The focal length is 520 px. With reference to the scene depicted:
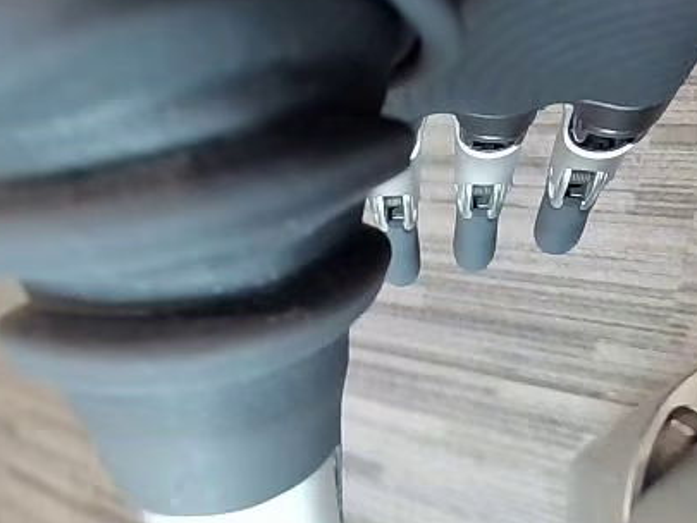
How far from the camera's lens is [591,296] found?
1.847 ft

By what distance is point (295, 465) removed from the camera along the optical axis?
0.067m

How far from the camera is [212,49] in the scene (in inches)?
1.92

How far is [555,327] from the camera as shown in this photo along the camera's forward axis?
57.6 cm

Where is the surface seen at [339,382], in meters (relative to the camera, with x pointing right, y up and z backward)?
(-0.001, -0.017, -0.073)

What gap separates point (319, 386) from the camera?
0.068 m

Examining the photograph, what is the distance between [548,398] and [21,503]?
97.2 centimetres

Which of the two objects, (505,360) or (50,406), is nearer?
(505,360)

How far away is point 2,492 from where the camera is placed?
1.022m

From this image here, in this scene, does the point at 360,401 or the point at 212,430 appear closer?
the point at 212,430

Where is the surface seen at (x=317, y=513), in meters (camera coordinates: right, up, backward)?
(-0.004, -0.035, -0.071)

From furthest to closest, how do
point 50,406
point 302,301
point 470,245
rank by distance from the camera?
point 50,406 → point 470,245 → point 302,301

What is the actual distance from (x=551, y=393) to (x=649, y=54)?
1.804 feet

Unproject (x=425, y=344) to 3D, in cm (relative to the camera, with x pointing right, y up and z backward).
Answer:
(9.9, -10.6, -65.2)

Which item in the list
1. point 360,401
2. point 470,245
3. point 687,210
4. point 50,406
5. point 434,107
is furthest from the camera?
point 50,406

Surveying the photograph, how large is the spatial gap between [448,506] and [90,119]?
0.648m

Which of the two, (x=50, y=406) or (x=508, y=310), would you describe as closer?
(x=508, y=310)

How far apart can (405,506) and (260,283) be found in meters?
0.653

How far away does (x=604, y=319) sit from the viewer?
55.1 cm

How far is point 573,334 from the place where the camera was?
1.848ft

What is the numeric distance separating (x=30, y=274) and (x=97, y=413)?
18mm

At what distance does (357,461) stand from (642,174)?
0.494 metres

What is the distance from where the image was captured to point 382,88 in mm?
65
